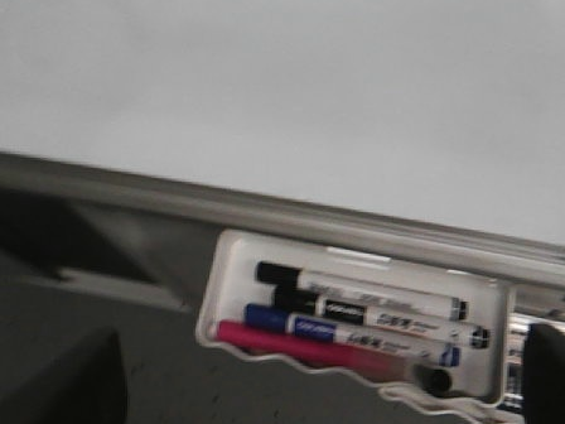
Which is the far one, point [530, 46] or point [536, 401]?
point [530, 46]

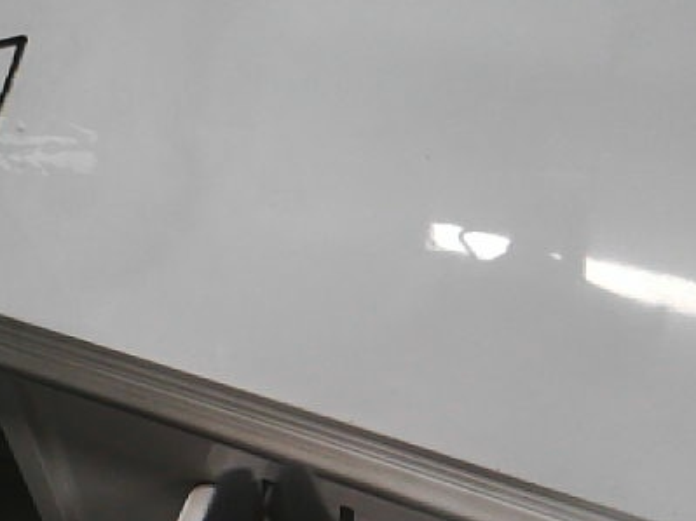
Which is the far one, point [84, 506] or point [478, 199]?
point [84, 506]

